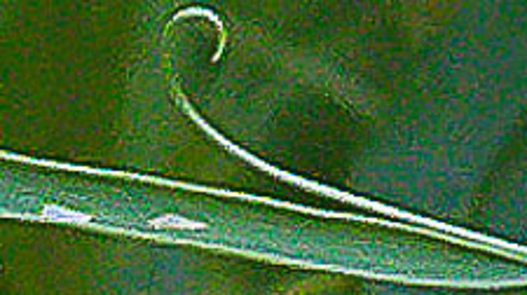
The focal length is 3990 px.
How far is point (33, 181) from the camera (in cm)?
20.2
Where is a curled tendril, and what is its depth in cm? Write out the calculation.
Position in the image: (240, 148)
Endpoints: (165, 43), (420, 230)
Size in the image = sqrt((420 - 165)**2 + (230 - 43)**2) = 316 px
True size ~ 1.6 cm
Distance = focal length * true size / size in the image = 3990 * 1.6 / 316 = 20.2 cm
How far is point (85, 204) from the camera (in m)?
0.201
